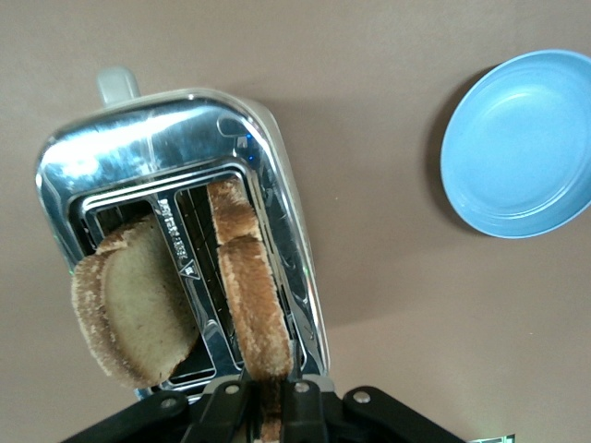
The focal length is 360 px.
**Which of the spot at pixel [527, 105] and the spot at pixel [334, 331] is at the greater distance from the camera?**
The spot at pixel [334, 331]

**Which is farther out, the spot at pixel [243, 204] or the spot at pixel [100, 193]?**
The spot at pixel [100, 193]

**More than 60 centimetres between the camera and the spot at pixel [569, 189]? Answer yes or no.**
No

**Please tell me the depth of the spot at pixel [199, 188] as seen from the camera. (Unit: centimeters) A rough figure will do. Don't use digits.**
Twenty-five centimetres

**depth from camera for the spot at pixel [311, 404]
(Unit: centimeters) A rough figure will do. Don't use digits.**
Eleven centimetres

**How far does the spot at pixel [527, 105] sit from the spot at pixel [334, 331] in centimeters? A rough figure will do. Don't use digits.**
Thirty-five centimetres

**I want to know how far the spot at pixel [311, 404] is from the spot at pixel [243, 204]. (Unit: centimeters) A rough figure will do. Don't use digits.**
Nine centimetres

